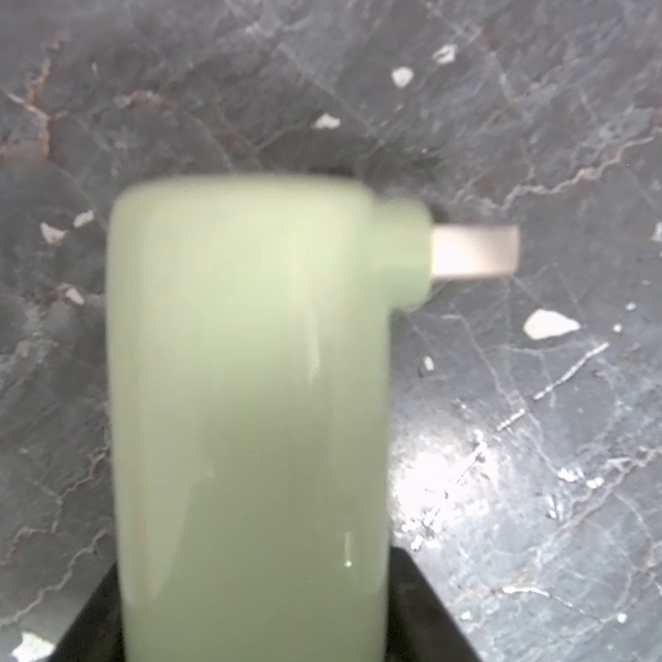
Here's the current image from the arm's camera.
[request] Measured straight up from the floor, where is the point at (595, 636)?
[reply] It's 0.0 inches up.
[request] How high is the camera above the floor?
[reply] The camera is at 3.2 inches.
